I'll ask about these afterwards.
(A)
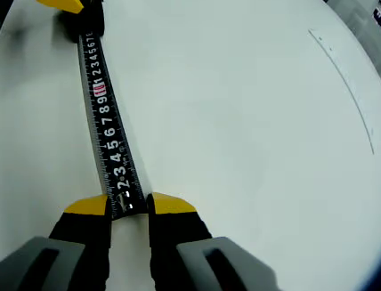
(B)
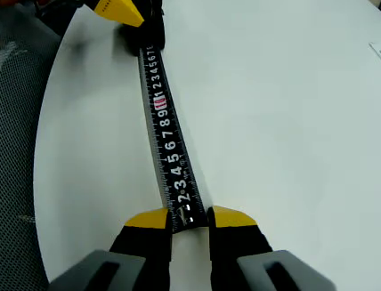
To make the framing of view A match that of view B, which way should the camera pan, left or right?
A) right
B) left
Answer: B
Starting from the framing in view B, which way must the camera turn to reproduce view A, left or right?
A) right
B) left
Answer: A
